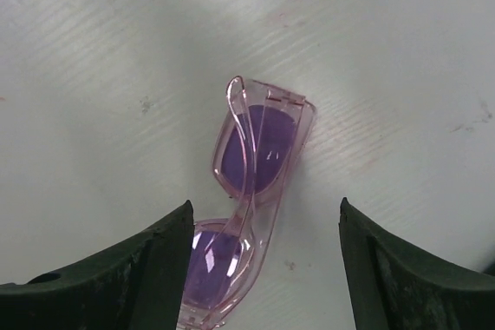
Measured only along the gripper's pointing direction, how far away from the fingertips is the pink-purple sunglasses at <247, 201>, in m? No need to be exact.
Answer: 0.03
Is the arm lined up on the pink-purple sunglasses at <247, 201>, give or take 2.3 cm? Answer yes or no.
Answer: no
